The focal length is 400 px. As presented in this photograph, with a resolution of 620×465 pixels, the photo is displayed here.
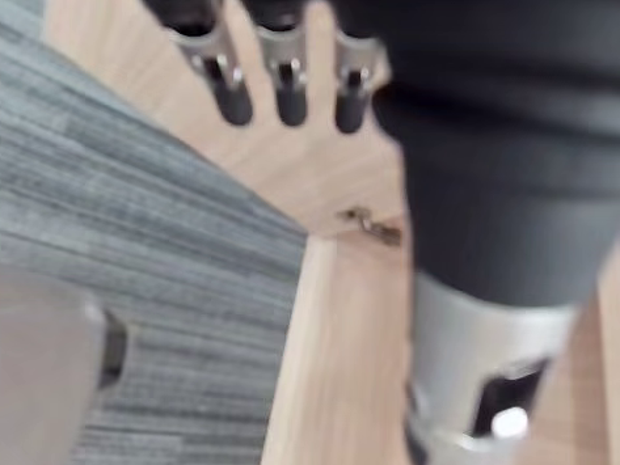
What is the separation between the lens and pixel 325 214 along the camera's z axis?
548 millimetres

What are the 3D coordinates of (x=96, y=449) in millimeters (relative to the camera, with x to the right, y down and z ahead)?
(-231, 236, 466)

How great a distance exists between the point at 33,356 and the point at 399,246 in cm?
52.8

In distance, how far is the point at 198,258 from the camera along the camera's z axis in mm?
563

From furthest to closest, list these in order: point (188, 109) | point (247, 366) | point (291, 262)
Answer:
point (291, 262)
point (247, 366)
point (188, 109)

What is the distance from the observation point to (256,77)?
36.8 cm

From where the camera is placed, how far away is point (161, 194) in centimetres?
55.1

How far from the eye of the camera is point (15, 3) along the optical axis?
49.6 cm

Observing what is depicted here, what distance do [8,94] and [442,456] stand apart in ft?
1.925

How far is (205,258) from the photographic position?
0.567m

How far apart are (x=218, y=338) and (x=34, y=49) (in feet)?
1.377

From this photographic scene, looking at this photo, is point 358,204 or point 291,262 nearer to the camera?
point 358,204

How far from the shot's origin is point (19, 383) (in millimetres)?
73

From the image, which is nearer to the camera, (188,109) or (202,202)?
(188,109)

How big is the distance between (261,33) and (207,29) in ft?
0.074

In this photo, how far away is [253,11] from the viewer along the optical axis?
0.106 metres

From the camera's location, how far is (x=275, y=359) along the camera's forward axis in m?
0.601

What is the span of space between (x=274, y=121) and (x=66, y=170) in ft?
0.873

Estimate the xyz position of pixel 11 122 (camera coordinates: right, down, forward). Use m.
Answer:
(-0.334, -0.125, 0.475)

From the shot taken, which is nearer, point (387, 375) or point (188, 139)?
point (188, 139)

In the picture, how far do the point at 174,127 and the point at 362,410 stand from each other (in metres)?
0.466

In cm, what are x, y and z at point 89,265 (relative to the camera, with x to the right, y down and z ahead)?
(-25.5, 3.6, 49.2)

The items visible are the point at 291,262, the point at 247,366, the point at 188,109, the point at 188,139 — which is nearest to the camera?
the point at 188,109
